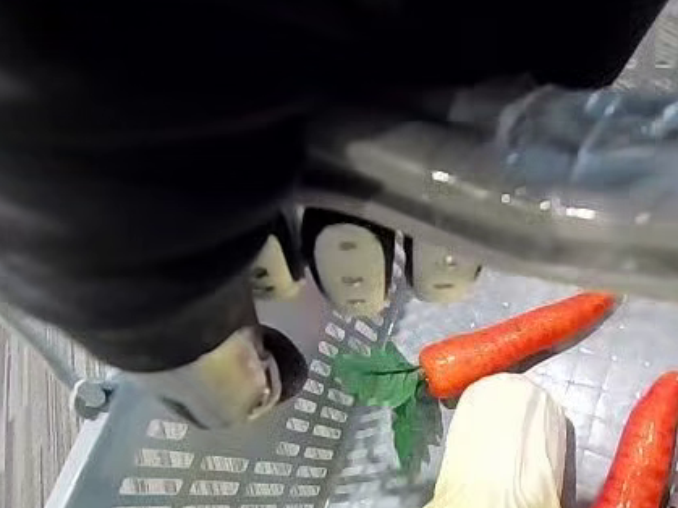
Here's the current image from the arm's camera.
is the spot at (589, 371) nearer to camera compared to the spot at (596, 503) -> nope
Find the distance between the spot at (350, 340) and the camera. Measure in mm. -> 342 mm from the camera.
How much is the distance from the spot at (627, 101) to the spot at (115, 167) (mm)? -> Estimated: 57 mm.
